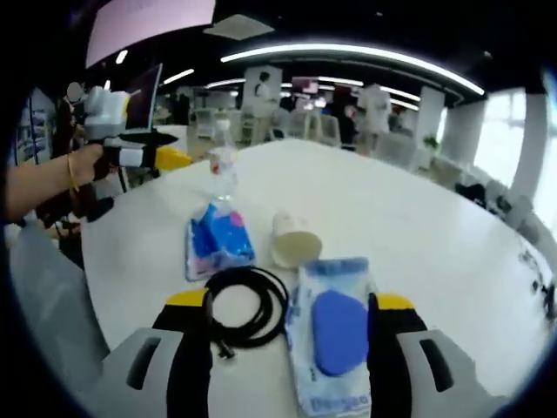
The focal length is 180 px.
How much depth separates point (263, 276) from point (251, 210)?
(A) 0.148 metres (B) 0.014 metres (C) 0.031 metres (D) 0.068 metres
(A)
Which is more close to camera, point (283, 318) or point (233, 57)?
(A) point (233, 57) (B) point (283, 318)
(B)
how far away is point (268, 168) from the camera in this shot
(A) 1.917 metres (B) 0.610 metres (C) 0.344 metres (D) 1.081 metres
(B)
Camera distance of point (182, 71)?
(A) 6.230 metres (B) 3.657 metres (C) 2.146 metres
(B)
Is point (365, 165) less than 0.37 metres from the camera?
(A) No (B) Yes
(A)
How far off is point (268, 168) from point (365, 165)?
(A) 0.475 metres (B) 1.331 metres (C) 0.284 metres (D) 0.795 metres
(A)
